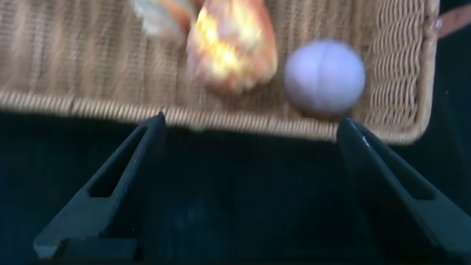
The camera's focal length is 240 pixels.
Input: From this photo, how wide is the ball at pixel [324, 69]? A rough figure will do. Tell me briefly.
Output: Roughly 66 mm.
Input: Please report the distance between the lens and the ball at pixel [324, 69]. A rough figure will do. Tell me briefly.
Output: 193 mm from the camera.
